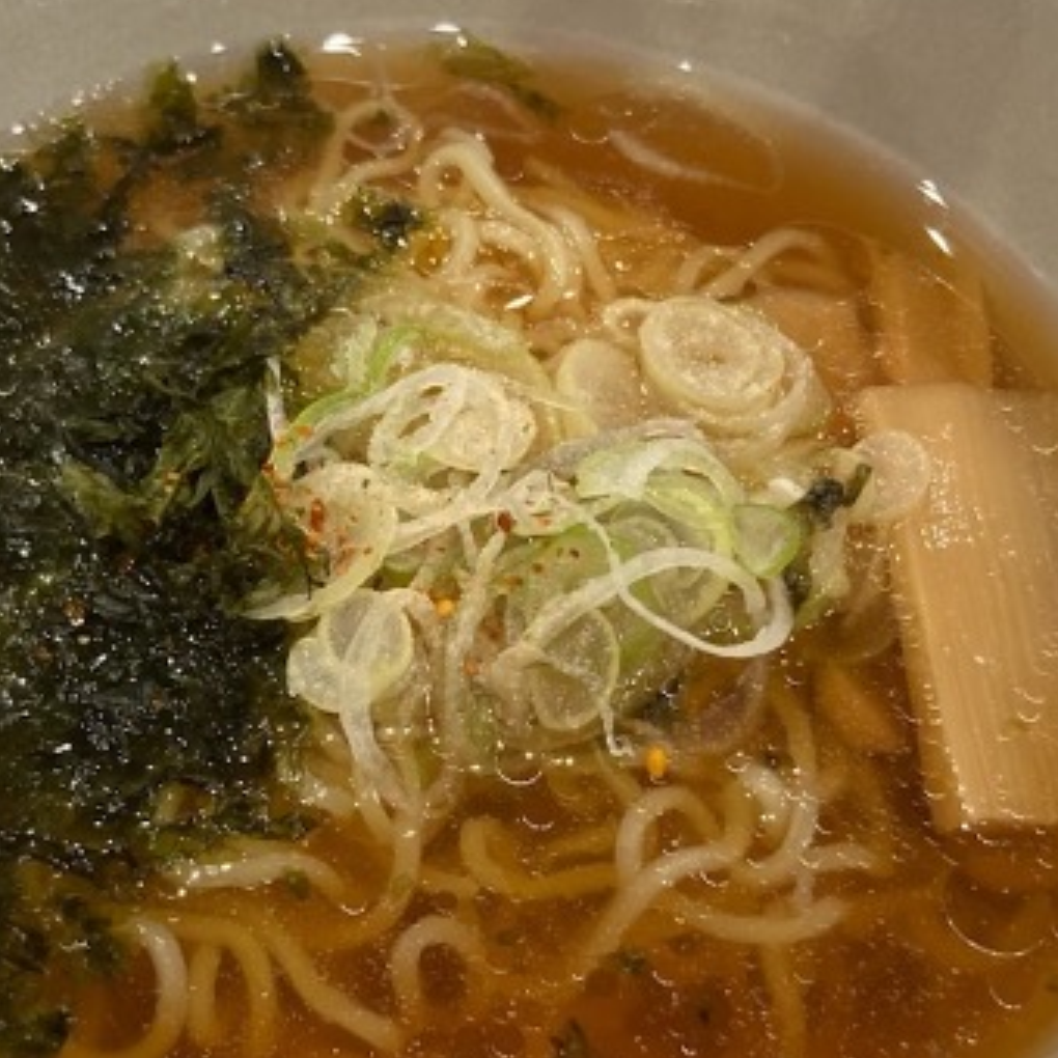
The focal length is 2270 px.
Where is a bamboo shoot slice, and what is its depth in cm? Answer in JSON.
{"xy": [1012, 614], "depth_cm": 25.1}
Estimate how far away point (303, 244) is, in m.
0.28
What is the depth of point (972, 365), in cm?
26.9
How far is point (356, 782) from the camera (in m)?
0.24
